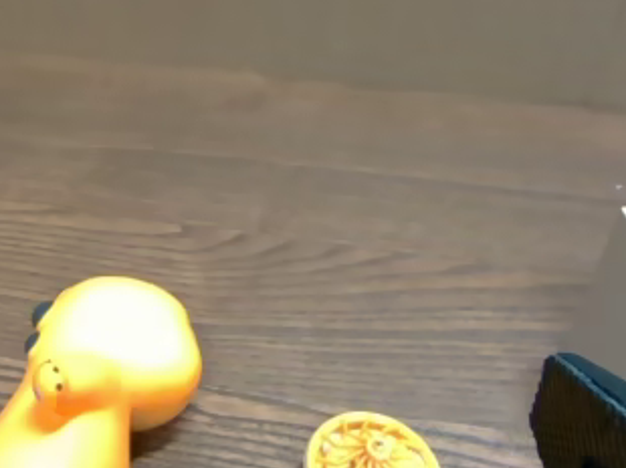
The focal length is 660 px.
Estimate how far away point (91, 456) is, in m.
0.21
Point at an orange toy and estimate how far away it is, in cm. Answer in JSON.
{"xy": [112, 370], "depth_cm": 23.3}
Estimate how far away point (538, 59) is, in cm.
57.2
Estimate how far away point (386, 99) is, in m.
0.58
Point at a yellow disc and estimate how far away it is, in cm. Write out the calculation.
Pixel: (368, 456)
Opposite edges: (305, 457), (433, 457)
Span in the image = 433 - 305 = 128 px
Physical span ≈ 4.8 cm
Depth = focal length × physical span / span in the image = 660 × 4.8 / 128 = 24.8 cm
